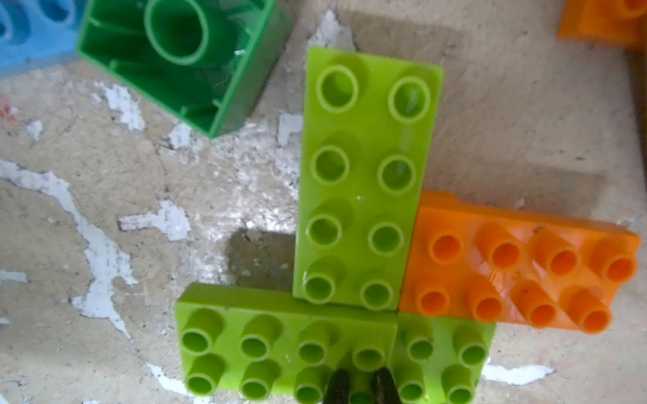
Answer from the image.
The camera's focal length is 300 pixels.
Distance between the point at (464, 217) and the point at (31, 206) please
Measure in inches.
roughly 5.4 in
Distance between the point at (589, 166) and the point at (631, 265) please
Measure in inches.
roughly 1.2 in
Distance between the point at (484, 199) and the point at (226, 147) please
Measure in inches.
roughly 3.3 in
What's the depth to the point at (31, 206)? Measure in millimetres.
roughly 111 mm
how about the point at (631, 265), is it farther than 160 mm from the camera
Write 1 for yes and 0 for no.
0
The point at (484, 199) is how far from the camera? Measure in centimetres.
roughly 9.5 cm
